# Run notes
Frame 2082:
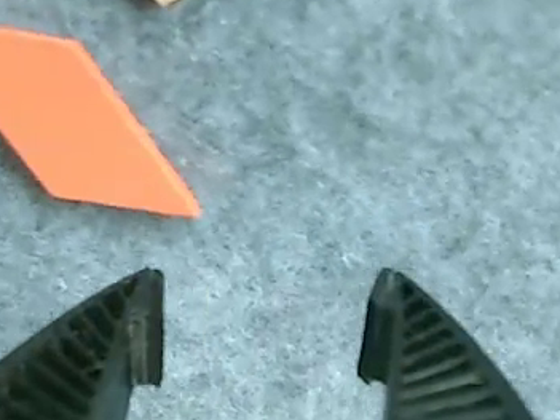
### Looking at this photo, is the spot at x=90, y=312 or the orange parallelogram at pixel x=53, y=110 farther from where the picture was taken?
orange parallelogram at pixel x=53, y=110

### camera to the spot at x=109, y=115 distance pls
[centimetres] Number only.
15.2

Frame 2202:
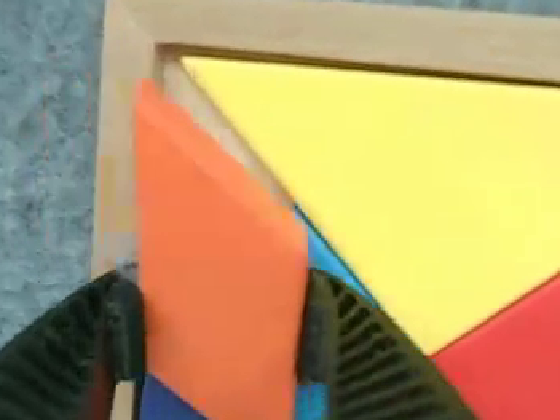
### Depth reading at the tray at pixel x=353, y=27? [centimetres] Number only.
11.9

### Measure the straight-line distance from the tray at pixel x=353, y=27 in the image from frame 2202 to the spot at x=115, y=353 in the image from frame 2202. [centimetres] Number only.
6.5

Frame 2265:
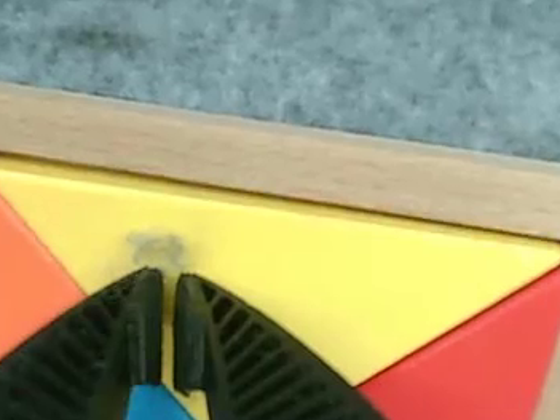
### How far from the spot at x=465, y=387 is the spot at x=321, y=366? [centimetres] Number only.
4.0

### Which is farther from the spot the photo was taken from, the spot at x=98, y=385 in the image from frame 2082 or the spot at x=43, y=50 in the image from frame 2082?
spot at x=43, y=50 in the image from frame 2082

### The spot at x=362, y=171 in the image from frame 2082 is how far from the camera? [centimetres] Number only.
17.5

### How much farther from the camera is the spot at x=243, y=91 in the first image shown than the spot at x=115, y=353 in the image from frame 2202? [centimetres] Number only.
5.3

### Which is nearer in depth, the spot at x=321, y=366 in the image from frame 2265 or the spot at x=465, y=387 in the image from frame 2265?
spot at x=321, y=366 in the image from frame 2265

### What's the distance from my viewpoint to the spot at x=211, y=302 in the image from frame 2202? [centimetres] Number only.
12.2

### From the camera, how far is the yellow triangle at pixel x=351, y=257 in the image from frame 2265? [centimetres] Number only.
12.1

